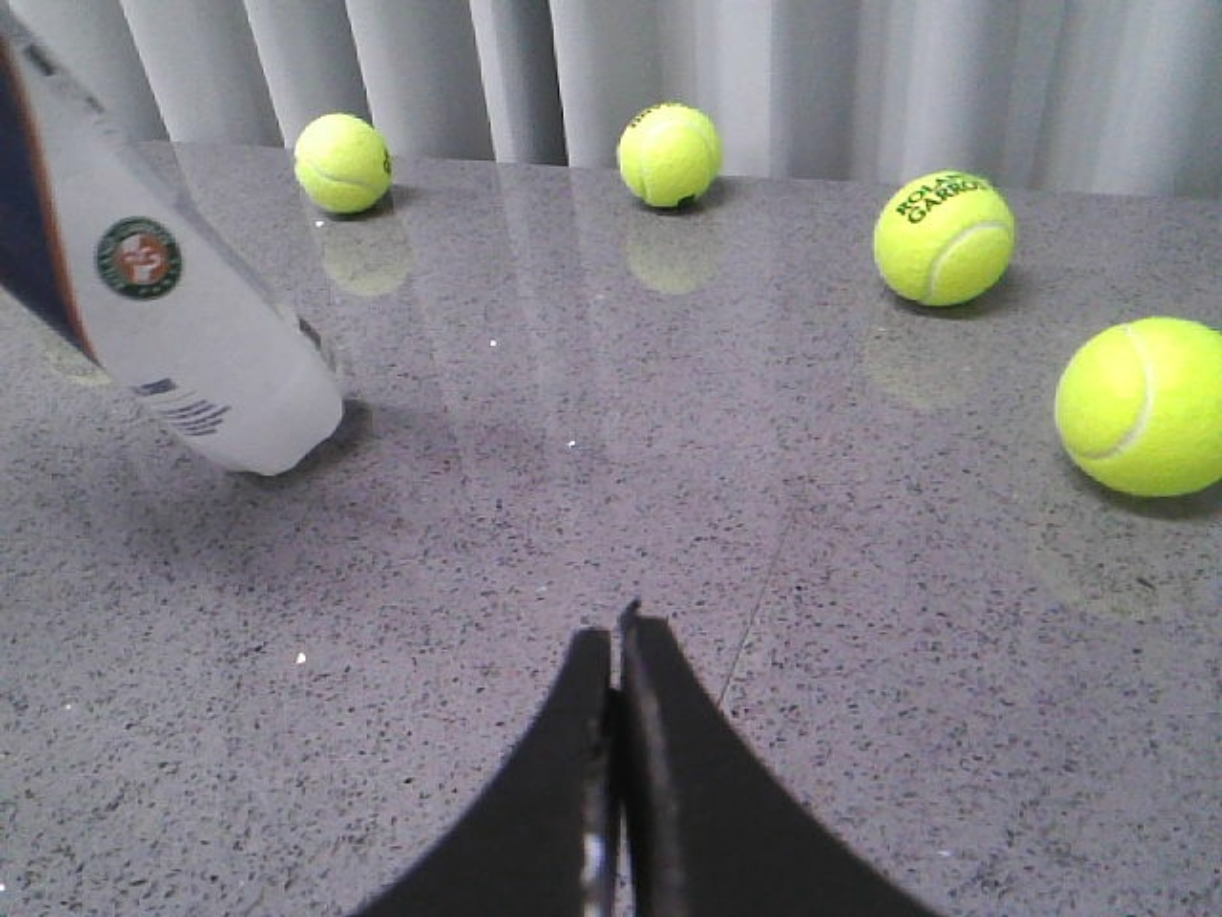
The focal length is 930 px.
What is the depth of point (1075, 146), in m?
0.58
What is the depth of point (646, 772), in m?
0.08
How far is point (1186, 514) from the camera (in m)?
0.34
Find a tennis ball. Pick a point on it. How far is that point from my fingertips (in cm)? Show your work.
Where the fingertips would meet: at (624, 692), depth ≈ 11.7 cm
Tennis ball: at (1138, 390), depth ≈ 32.0 cm
Ahead = object depth − fingertip depth = 32.0 − 11.7 = 20.3 cm
Right of the fingertips ≈ 17.6 cm
Down from the fingertips ≈ -4.8 cm
Straight-line distance = √(ahead² + right² + down²) = √(20.3² + 17.6² + (-4.8)²) = 27.3 cm
